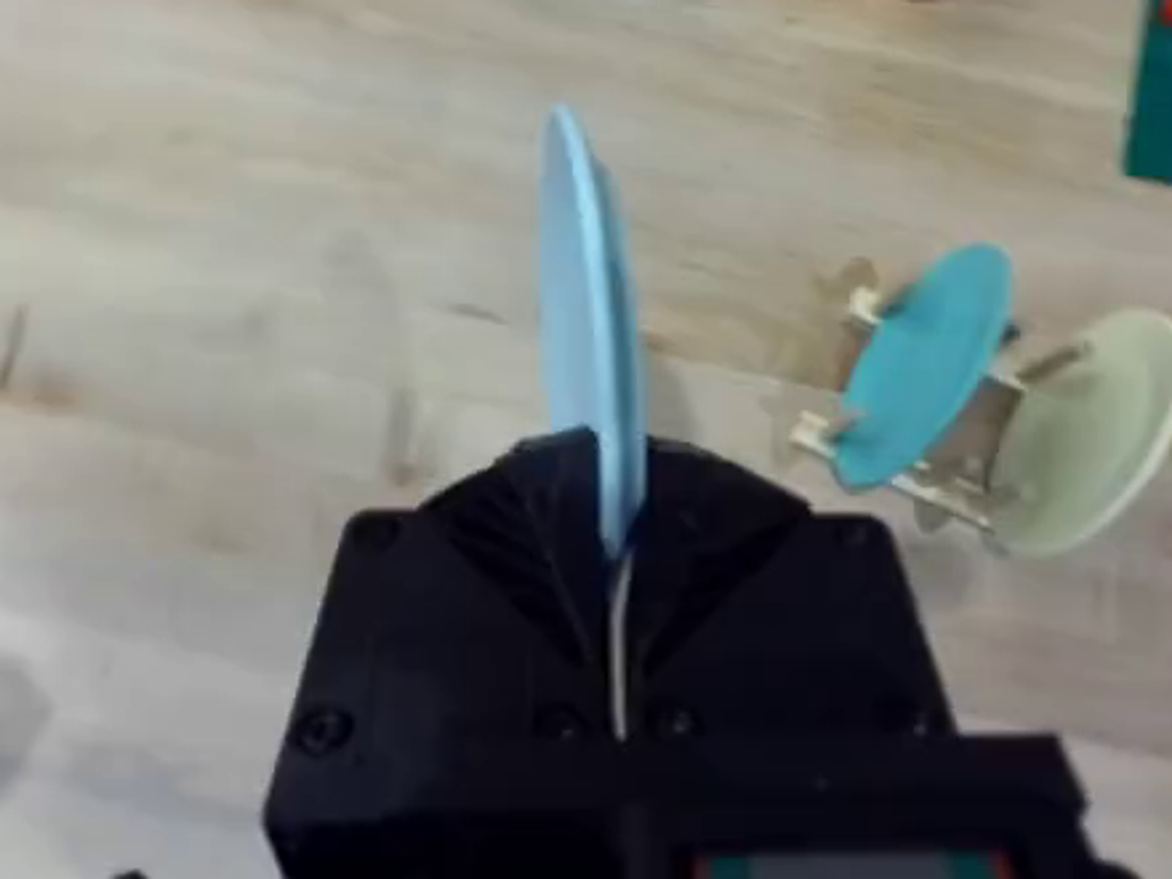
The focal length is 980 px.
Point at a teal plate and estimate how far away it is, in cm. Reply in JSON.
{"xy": [930, 358], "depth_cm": 39.8}
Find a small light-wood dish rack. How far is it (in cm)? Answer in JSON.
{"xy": [954, 504], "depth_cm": 45.2}
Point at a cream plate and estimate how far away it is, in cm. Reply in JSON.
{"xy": [1088, 427], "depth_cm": 40.1}
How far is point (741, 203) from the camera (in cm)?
49.5
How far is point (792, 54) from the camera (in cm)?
51.3
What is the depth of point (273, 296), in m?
0.478
